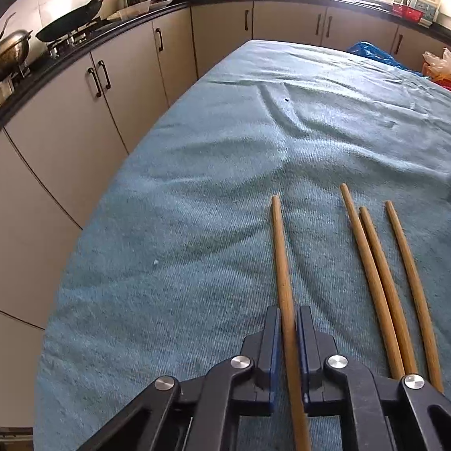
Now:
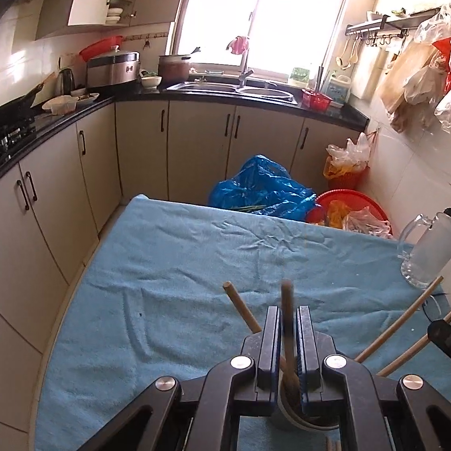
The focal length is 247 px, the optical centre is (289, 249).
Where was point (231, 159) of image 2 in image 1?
hidden
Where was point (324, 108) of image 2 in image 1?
[417, 19]
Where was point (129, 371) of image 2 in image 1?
[274, 146]
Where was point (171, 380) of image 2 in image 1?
on the gripper
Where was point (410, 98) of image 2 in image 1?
out of view
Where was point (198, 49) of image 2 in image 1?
out of view
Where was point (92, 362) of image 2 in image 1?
[210, 139]
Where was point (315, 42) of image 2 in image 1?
out of view
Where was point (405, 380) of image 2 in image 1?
on the gripper
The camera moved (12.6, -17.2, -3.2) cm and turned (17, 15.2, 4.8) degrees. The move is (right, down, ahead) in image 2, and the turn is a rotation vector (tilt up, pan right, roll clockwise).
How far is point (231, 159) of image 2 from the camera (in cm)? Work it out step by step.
Same point in image 1: hidden, so can't triangulate
Depth ≈ 130.3 cm
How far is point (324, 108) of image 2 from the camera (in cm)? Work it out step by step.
Same point in image 1: (417, 19)
Lens distortion: too large to triangulate
Depth ≈ 121.6 cm
